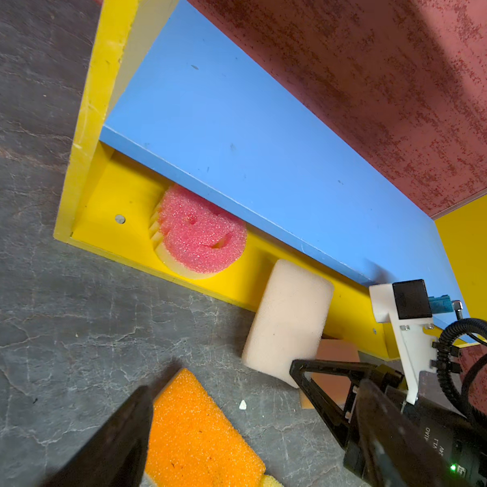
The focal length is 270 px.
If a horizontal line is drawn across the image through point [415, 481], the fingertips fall above it.
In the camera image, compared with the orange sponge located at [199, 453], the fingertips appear higher.
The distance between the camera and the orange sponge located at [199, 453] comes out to 22.5 centimetres.
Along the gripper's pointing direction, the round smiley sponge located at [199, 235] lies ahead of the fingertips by 19.4 centimetres.
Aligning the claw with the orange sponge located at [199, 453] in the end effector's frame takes 4.4 centimetres to the left and 15.9 centimetres down.
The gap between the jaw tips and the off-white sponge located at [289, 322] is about 20.1 centimetres.
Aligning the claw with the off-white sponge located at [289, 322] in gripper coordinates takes 3.8 centimetres to the right and 11.3 centimetres down.
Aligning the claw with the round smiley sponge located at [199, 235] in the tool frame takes 5.4 centimetres to the left and 3.4 centimetres down.
